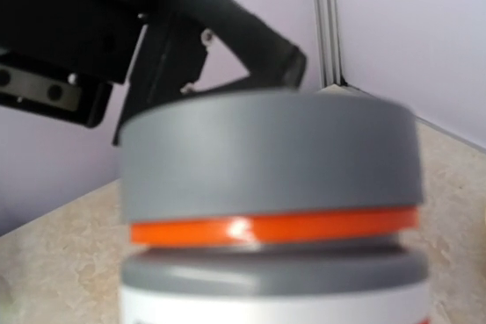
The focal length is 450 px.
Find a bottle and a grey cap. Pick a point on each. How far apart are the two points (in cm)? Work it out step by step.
Bottle: pixel (276, 301), depth ≈ 4.9 cm
Grey cap: pixel (266, 152), depth ≈ 5.2 cm
Offset in the image plane ≈ 1.7 cm
Depth offset = 5.2 − 4.9 = 0.3 cm
Total distance = √(offset in the image plane² + depth offset²) = √(1.7² + 0.3²) = 1.7 cm
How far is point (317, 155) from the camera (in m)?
0.052
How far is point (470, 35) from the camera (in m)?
0.606
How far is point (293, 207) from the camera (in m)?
0.051
